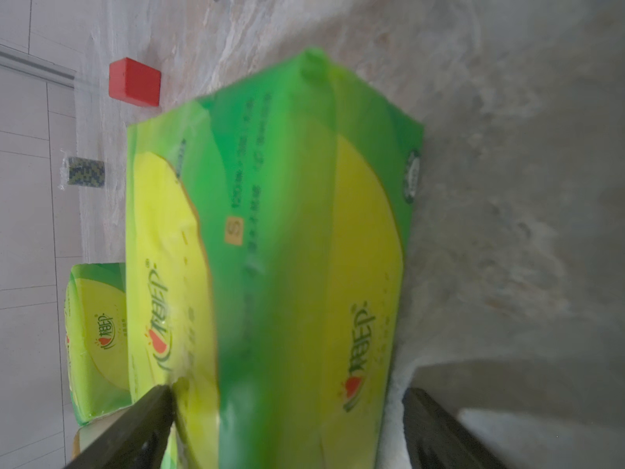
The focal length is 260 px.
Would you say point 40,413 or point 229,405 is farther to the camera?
point 40,413

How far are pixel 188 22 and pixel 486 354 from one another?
27.2cm

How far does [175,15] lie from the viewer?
8.67 inches

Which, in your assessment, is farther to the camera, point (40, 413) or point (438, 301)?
point (40, 413)

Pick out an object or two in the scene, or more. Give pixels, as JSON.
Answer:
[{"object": "pack", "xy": [287, 243]}]

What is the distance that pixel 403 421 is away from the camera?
0.311 feet

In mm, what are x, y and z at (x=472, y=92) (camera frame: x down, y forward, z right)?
(-40, 88, 48)

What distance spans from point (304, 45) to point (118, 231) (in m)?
0.368

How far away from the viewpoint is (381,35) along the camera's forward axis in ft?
0.349

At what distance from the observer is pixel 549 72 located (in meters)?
0.078

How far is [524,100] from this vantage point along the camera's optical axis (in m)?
0.081

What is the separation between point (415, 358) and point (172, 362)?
85 mm

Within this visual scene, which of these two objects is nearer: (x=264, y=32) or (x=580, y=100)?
(x=580, y=100)

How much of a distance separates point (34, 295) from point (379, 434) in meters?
0.788

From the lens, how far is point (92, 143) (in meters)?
0.450

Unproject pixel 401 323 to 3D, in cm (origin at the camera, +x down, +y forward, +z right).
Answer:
(3.2, 10.1, 3.3)

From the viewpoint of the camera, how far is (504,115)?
84 mm

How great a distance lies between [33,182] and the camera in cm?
54.3
